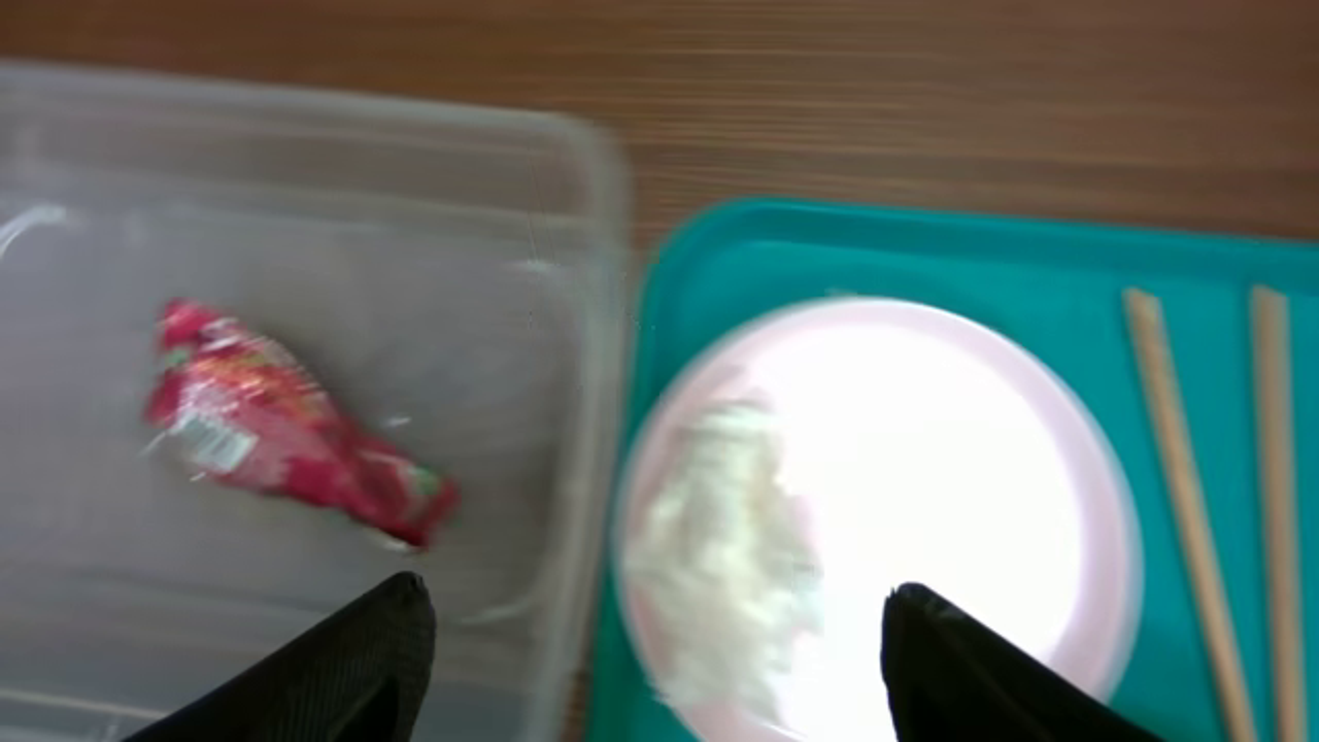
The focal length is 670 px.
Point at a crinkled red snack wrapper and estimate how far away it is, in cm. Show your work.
Pixel: (289, 429)
Opposite edges: (164, 368), (438, 524)
Apparent span = sqrt((438 - 164)**2 + (524 - 368)**2) = 315 px
Physical span ~ 11.5 cm
Distance = focal length * physical span / apparent span = 670 * 11.5 / 315 = 24.5 cm
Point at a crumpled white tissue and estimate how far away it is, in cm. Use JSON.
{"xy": [709, 514], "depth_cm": 26.3}
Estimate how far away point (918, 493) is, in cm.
26.3
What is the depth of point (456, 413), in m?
0.278
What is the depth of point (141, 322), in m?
0.285
